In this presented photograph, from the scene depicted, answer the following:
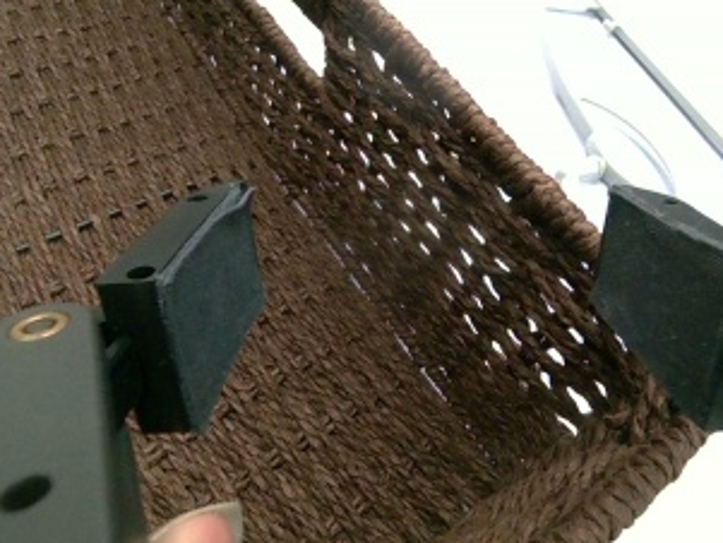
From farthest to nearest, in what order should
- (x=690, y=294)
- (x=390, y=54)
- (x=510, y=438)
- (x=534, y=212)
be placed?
(x=510, y=438) → (x=390, y=54) → (x=534, y=212) → (x=690, y=294)

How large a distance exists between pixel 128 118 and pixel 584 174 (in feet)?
0.812

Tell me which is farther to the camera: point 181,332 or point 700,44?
point 700,44

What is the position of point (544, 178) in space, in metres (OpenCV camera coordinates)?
(0.045, -0.023, 0.125)

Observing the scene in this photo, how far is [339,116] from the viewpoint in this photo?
0.192 metres

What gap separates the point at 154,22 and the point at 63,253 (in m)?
0.157

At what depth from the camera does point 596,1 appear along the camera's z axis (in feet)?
1.280

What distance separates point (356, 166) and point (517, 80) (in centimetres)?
18.5

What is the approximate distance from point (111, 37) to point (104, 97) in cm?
4.7

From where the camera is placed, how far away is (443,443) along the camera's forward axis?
20.5cm

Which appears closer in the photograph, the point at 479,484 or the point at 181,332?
the point at 181,332

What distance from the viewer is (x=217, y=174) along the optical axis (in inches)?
10.15

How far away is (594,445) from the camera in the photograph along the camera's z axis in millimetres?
121

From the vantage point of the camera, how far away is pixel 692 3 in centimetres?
41.1

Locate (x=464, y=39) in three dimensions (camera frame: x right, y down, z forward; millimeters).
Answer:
(69, -155, 342)

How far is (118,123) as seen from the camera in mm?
266

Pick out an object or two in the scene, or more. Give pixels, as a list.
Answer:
- hanger (704, 133)

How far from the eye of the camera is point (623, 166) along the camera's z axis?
0.300m
